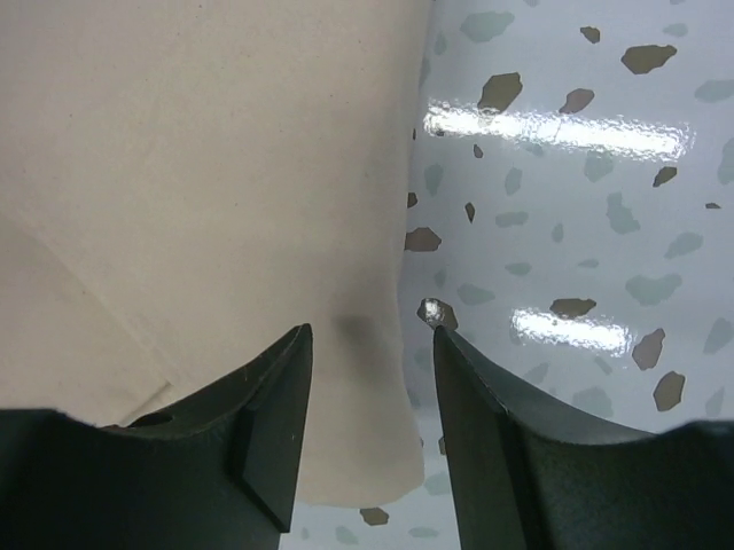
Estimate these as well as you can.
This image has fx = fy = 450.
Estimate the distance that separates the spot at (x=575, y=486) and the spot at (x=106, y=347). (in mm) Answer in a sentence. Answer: They're about 206 mm apart.
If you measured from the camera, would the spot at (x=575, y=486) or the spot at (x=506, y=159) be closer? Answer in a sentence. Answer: The spot at (x=575, y=486) is closest.
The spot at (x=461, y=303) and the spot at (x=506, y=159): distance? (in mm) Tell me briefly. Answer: Around 68 mm, point to point.
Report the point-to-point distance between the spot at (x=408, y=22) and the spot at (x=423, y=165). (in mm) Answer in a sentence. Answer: They're about 58 mm apart.
